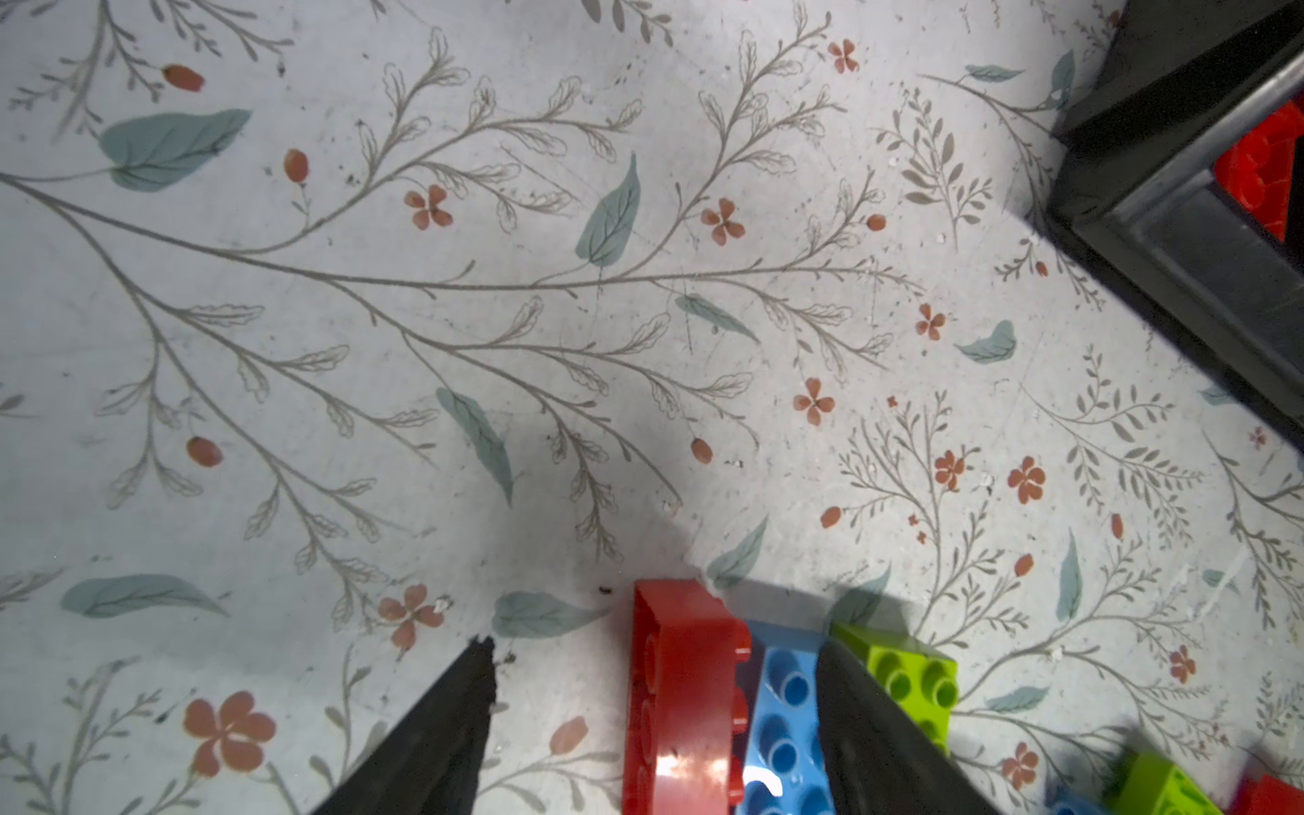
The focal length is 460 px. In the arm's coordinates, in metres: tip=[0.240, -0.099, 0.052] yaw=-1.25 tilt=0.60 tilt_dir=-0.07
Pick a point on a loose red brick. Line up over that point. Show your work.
Loose red brick: at (684, 707)
Where the gripper would land: (631, 627)
Error right in the picture ≈ 0.010 m
Error up in the picture ≈ -0.013 m
Picture right, in the arm's axes = (cos(yaw), sin(yaw)) = (cos(-1.25), sin(-1.25)) = (0.315, -0.949)
Picture up, in the arm's axes = (-sin(yaw), cos(yaw)) = (0.949, 0.315)
Move = error right × picture right + error up × picture up = 0.010 × (0.315, -0.949) + (-0.013) × (0.949, 0.315) = (-0.009, -0.014) m
Target = tip + move = (0.240, -0.099) + (-0.009, -0.014) = (0.231, -0.113) m
Distance to move = √((-0.009)² + (-0.014)²) = 0.017 m
Lined up before moving (within 0.02 m)? 0.017 < 0.02, so yes
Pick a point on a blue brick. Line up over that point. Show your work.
Blue brick: at (783, 712)
Where the gripper would land: (631, 627)
Error right in the picture ≈ 0.042 m
Error up in the picture ≈ -0.025 m
Picture right, in the arm's axes = (cos(yaw), sin(yaw)) = (cos(-1.25), sin(-1.25)) = (0.315, -0.949)
Picture up, in the arm's axes = (-sin(yaw), cos(yaw)) = (0.949, 0.315)
Move = error right × picture right + error up × picture up = 0.042 × (0.315, -0.949) + (-0.025) × (0.949, 0.315) = (-0.010, -0.048) m
Target = tip + move = (0.240, -0.099) + (-0.010, -0.048) = (0.230, -0.147) m
Distance to move = √((-0.010)² + (-0.048)²) = 0.049 m
Lined up before moving (within 0.02 m)? 0.049 ≥ 0.02, so no
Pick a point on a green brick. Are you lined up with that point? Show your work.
Green brick: at (916, 678)
Where the gripper would land: (631, 627)
Error right in the picture ≈ 0.085 m
Error up in the picture ≈ -0.022 m
Picture right, in the arm's axes = (cos(yaw), sin(yaw)) = (cos(-1.25), sin(-1.25)) = (0.315, -0.949)
Picture up, in the arm's axes = (-sin(yaw), cos(yaw)) = (0.949, 0.315)
Move = error right × picture right + error up × picture up = 0.085 × (0.315, -0.949) + (-0.022) × (0.949, 0.315) = (0.006, -0.088) m
Target = tip + move = (0.240, -0.099) + (0.006, -0.088) = (0.246, -0.187) m
Distance to move = √(0.006² + (-0.088)²) = 0.088 m
Lined up (within 0.02 m)? 0.088 ≥ 0.02, so no
